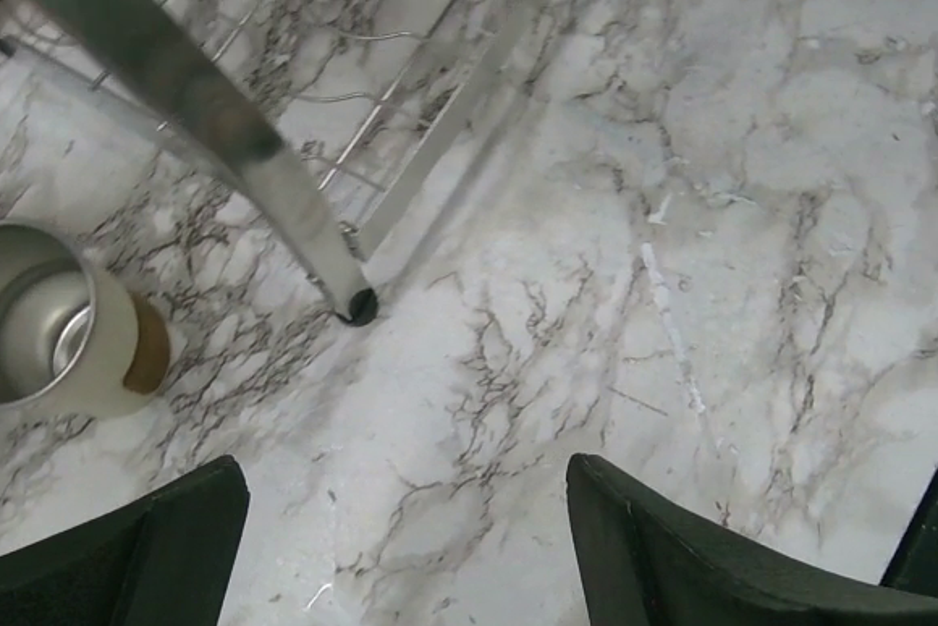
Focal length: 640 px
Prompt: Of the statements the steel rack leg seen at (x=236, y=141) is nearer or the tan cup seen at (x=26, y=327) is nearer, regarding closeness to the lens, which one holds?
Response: the steel rack leg is nearer

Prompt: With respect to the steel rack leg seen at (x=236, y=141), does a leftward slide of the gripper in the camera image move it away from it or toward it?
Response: toward it

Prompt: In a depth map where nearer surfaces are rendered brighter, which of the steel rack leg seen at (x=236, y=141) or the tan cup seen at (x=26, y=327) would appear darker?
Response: the tan cup

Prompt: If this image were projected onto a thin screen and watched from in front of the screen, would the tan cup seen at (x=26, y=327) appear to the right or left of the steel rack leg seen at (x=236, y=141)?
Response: left

